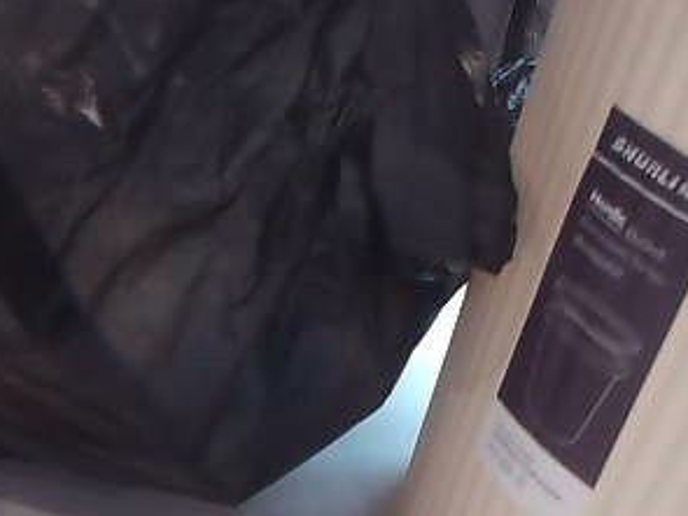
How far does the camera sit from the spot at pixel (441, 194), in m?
0.27 m.
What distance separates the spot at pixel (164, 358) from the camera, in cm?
30 cm.
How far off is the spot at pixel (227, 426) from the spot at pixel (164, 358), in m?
0.03 m.
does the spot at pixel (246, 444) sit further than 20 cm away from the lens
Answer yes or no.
Yes.
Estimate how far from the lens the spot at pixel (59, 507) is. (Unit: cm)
37 cm.
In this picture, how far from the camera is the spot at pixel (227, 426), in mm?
319 mm.
